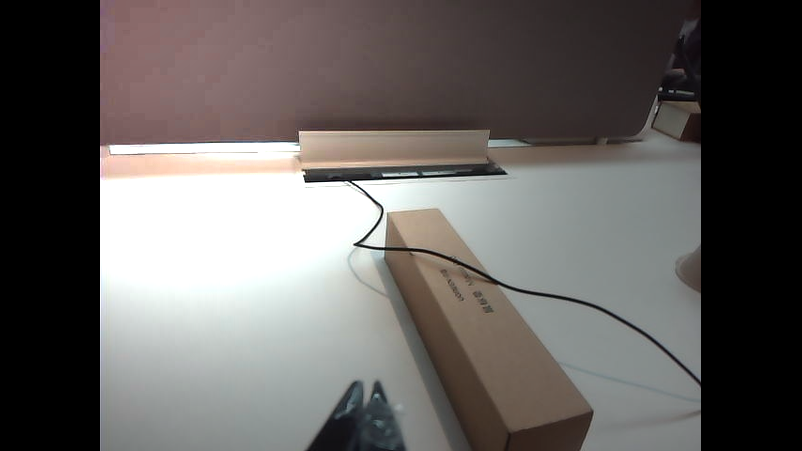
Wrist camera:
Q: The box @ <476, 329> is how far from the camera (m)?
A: 0.34
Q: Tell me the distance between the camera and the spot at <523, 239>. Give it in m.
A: 0.61
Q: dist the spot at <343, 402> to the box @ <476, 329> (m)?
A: 0.12
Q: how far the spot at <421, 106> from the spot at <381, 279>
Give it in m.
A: 0.45
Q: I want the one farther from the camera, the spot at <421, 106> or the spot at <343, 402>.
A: spot at <421, 106>
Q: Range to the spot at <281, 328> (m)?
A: 0.41
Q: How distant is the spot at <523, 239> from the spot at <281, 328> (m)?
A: 0.36
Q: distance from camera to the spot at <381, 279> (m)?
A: 0.49
